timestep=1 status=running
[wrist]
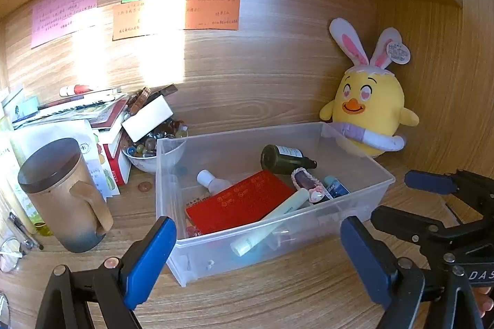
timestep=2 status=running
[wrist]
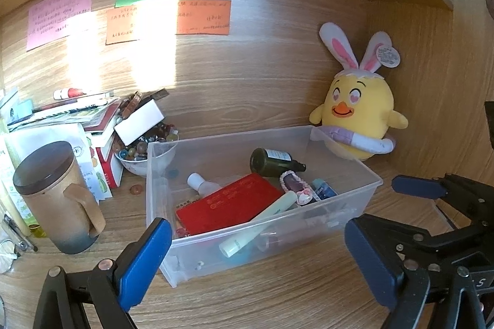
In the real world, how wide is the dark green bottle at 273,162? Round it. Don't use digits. four centimetres
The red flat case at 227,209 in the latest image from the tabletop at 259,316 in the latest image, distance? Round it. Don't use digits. twelve centimetres
